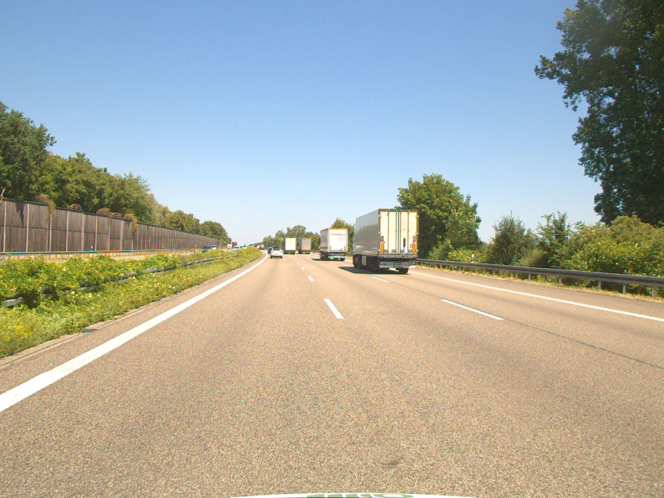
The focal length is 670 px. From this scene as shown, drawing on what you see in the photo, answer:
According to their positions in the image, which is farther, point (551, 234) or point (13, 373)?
point (551, 234)

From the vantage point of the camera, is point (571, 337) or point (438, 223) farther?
point (438, 223)

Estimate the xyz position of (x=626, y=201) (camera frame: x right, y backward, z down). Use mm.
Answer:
(25025, -57240, -3810)

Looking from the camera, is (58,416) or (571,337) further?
(571,337)

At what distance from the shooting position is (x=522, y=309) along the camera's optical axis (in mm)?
17463

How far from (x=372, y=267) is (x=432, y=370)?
3808cm

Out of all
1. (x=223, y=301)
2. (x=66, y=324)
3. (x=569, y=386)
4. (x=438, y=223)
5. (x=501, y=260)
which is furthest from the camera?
(x=438, y=223)

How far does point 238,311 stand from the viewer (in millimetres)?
16153

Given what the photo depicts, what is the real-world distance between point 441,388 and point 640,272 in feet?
70.8

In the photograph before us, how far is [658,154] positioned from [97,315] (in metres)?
51.5

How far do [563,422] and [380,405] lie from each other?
1.69 meters

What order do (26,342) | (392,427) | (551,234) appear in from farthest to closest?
1. (551,234)
2. (26,342)
3. (392,427)

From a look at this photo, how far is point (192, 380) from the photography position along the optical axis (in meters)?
7.74

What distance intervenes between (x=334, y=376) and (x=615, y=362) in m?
4.12

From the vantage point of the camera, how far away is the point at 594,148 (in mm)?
65780

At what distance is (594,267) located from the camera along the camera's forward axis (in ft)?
97.7

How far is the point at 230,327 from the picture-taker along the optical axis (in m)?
12.8

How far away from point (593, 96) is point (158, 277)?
57131 mm

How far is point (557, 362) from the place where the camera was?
9.29m

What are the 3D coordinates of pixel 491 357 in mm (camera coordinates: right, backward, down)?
(2288, -9680, 1483)

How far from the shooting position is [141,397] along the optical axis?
6784mm

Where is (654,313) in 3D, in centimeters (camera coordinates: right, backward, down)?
(795, -1660, 152)

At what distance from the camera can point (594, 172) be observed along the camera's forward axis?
6483 centimetres
